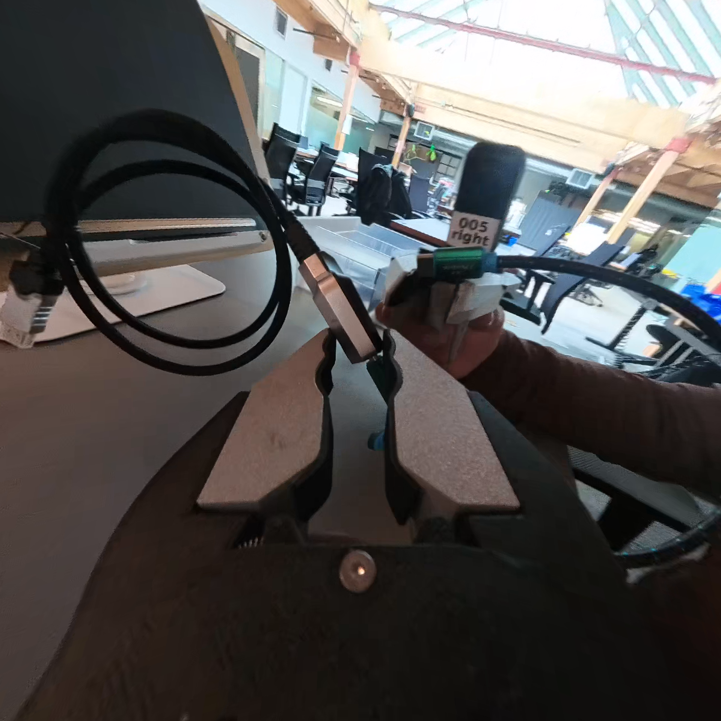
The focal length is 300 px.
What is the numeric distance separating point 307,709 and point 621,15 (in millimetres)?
6688

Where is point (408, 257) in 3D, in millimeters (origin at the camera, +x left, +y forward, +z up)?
(-32, 205, 70)

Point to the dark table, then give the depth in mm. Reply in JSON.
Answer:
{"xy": [117, 429], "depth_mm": 206}

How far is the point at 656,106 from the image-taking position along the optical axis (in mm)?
4540

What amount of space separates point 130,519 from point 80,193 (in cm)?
13.5

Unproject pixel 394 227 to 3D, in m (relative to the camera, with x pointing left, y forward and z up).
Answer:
(-0.197, 1.730, 0.759)

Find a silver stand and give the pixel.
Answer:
(128, 281)

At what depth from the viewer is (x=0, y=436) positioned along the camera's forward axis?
0.594 feet

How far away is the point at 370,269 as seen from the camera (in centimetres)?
41.7

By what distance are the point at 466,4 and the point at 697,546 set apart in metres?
6.992

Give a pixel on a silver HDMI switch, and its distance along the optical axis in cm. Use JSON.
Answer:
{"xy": [337, 308], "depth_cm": 12.1}

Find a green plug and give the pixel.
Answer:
(380, 370)

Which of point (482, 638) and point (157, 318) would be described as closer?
point (482, 638)

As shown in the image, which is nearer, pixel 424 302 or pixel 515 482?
pixel 515 482

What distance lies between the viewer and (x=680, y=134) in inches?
180.10

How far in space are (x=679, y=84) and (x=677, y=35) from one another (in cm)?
74.2

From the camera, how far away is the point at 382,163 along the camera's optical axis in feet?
6.956

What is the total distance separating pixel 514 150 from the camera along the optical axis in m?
0.219

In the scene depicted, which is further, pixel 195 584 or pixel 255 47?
pixel 255 47

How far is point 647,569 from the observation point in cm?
34.1

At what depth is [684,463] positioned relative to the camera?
30.8cm
